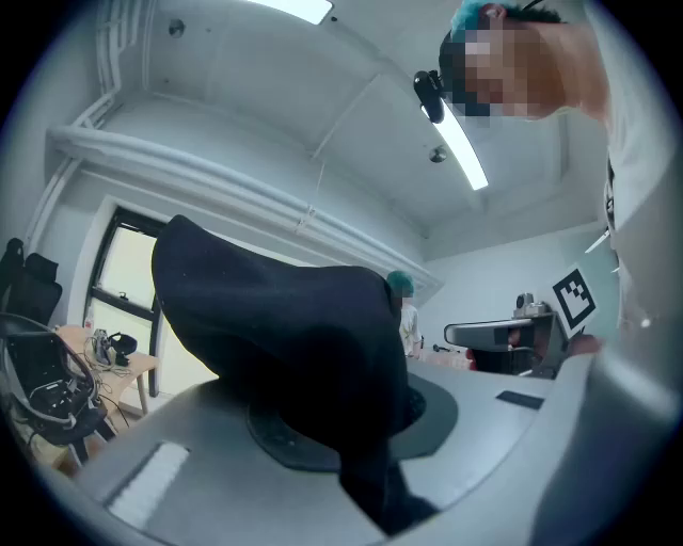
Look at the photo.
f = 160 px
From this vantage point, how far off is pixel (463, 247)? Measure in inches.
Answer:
97 in.
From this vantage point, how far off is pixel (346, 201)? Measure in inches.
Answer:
81 in.
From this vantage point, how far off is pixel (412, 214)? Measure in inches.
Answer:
113 in.
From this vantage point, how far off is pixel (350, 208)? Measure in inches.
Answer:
82 in.
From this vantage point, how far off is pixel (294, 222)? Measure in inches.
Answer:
54 in.
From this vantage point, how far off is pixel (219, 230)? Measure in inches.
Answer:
49 in.
